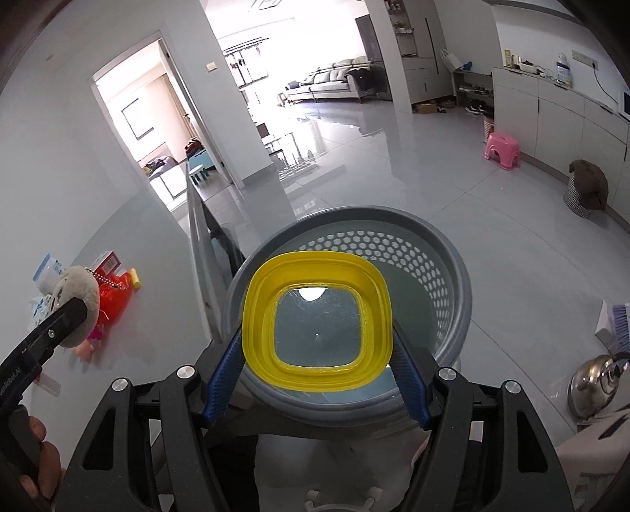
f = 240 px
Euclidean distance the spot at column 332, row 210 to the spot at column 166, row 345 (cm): 27.0
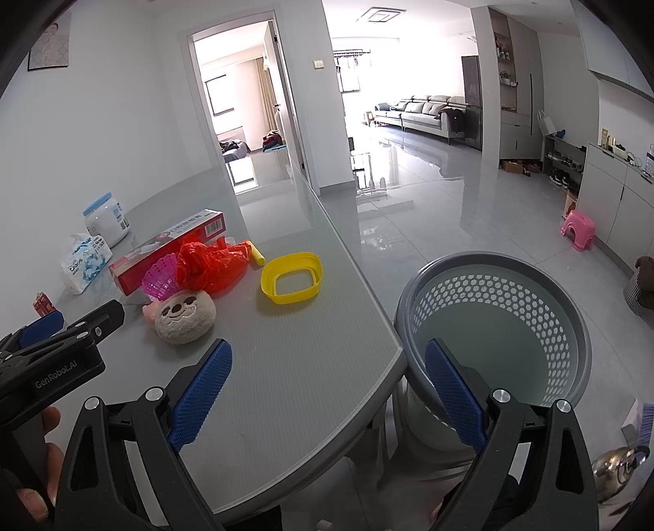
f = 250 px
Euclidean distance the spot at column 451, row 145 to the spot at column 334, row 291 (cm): 452.9
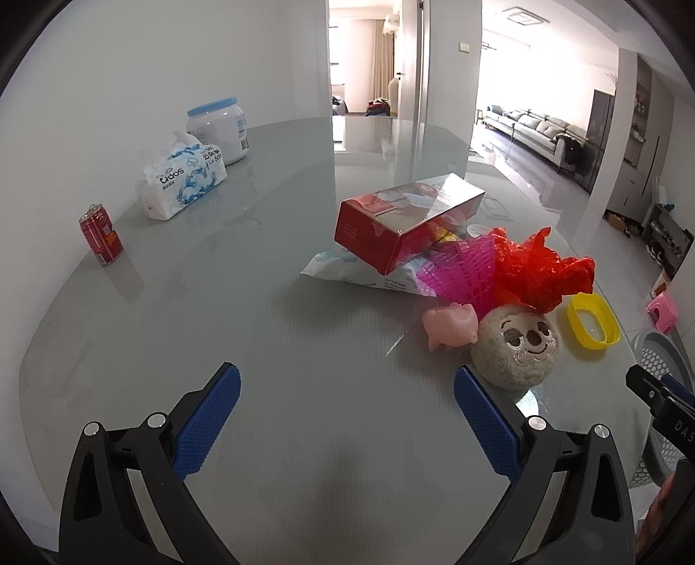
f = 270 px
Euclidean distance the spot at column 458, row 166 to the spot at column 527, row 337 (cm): 47.3
